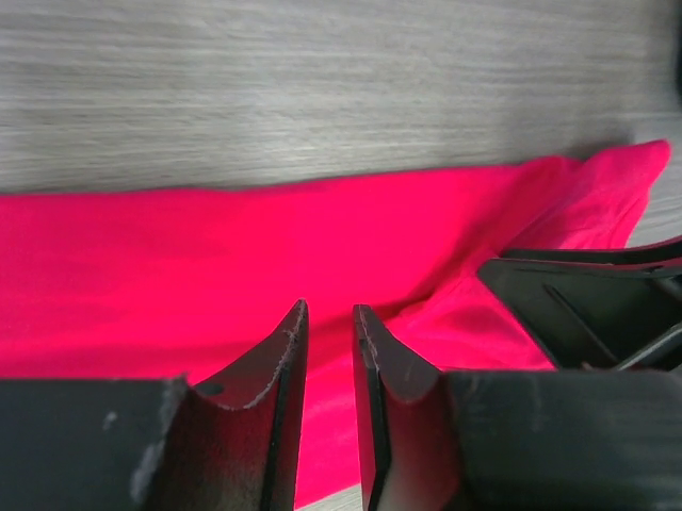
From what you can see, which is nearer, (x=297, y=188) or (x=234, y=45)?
(x=234, y=45)

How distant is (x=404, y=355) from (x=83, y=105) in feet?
0.506

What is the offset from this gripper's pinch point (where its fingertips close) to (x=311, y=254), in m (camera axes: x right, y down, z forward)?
(-0.012, -0.020, 0.069)

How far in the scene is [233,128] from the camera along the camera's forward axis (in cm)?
18.8

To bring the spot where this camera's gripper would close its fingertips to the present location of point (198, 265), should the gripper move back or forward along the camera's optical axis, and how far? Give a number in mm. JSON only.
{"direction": "forward", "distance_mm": 45}

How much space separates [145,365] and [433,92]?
0.667 ft

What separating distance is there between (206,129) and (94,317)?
95 mm

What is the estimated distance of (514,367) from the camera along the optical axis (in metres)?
0.308

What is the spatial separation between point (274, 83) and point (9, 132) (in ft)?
0.343

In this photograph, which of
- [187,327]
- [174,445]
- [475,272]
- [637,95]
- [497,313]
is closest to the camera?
[174,445]

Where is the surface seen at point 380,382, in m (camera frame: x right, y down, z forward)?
(0.007, 0.023, 0.078)

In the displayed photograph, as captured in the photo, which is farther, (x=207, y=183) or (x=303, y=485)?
(x=303, y=485)

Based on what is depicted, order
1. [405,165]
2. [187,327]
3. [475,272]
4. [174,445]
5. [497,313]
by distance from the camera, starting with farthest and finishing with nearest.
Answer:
[497,313], [475,272], [405,165], [187,327], [174,445]

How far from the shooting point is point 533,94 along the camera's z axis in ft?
0.857

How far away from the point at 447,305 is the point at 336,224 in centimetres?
8.9

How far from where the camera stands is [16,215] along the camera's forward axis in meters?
0.158

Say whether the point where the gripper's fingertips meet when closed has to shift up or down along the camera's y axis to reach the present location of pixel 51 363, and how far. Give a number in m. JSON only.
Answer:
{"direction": "down", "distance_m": 0.027}

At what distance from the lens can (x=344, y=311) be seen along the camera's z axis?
23.6 centimetres

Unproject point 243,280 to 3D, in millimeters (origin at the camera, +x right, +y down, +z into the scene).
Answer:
(-48, 11, 206)

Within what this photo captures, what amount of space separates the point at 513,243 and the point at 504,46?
11.9cm

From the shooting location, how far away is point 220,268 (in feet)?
0.653

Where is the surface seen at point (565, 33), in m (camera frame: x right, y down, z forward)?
(0.140, -0.141, 0.259)

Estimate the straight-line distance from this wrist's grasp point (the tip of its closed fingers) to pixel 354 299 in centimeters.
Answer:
8.8

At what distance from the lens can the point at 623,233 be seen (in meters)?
0.336

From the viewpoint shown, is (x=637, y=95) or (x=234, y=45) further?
(x=637, y=95)

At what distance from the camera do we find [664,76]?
315 millimetres

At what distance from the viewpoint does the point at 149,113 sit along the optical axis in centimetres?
17.1
